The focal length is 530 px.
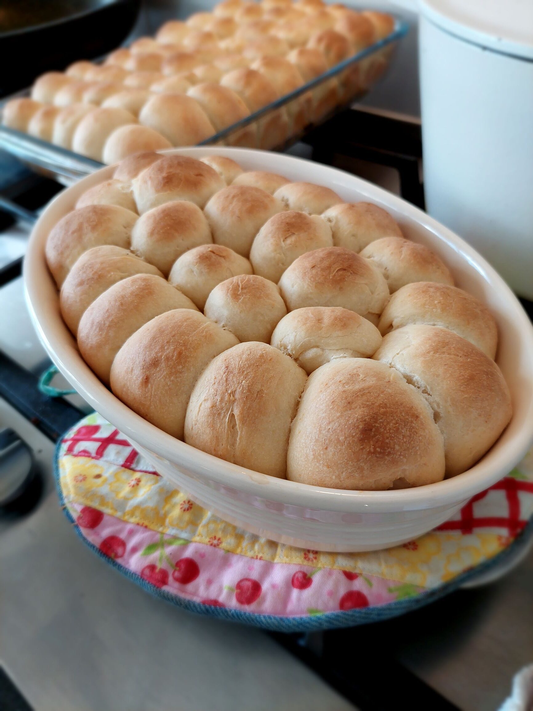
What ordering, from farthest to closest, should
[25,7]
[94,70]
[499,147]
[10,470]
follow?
1. [25,7]
2. [94,70]
3. [10,470]
4. [499,147]

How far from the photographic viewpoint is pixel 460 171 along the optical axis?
47 cm

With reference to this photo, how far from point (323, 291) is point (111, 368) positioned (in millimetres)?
162

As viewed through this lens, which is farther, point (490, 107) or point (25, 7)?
point (25, 7)

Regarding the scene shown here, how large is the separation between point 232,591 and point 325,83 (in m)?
0.73

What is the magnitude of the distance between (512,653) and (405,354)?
0.76 ft

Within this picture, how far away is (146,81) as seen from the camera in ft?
2.67

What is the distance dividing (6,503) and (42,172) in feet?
1.63

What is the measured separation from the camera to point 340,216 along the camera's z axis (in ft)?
1.49

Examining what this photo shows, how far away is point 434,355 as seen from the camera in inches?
13.1

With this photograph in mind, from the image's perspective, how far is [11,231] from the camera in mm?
828

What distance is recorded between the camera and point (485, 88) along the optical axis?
0.40 metres

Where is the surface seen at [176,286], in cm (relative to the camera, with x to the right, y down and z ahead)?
(-7, -5, 41)

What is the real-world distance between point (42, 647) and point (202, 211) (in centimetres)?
38

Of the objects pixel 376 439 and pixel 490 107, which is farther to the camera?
pixel 490 107

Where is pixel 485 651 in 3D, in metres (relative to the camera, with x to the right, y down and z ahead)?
(0.16, 0.21, 0.37)

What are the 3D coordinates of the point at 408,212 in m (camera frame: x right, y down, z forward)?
(0.13, -0.13, 0.49)

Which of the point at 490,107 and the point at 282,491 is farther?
the point at 490,107

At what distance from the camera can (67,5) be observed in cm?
112

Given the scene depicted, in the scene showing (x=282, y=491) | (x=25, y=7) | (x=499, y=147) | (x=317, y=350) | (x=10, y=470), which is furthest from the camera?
(x=25, y=7)

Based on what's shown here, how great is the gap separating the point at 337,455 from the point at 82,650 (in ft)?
0.89

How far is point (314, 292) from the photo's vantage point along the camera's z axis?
379mm

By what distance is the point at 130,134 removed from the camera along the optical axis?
0.65 meters
